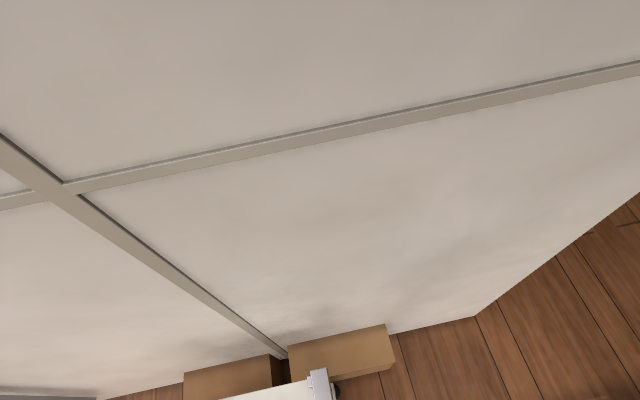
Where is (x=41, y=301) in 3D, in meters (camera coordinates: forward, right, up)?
(0.560, -0.470, -0.171)

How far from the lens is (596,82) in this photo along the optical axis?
14.26 inches

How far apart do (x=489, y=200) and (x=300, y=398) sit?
2.393 ft

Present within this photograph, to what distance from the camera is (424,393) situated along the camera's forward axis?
1.458 metres

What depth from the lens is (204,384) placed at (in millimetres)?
1340

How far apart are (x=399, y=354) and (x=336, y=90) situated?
60.19 inches

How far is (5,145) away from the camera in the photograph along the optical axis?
28.3 cm

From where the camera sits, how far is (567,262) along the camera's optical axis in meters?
1.698

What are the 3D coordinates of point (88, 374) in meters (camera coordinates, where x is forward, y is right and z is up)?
(1.070, -0.746, -0.562)

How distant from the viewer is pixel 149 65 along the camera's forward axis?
25.4 cm

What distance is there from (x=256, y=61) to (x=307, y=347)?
1.244 metres

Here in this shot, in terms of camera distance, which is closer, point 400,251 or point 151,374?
point 400,251

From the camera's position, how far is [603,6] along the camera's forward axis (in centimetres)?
28.9

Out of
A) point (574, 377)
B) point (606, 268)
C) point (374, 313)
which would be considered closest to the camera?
point (374, 313)

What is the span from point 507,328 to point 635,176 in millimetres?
1199

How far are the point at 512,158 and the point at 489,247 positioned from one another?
37.7 centimetres

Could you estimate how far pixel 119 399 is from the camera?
5.108 ft

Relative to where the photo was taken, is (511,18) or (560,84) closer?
(511,18)

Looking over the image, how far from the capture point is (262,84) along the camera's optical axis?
288mm

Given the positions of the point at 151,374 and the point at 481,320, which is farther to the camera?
the point at 481,320

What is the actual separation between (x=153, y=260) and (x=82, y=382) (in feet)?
3.344

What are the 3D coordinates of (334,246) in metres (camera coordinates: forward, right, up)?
(0.604, 0.026, -0.085)

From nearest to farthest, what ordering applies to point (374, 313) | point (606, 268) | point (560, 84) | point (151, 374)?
point (560, 84), point (374, 313), point (151, 374), point (606, 268)
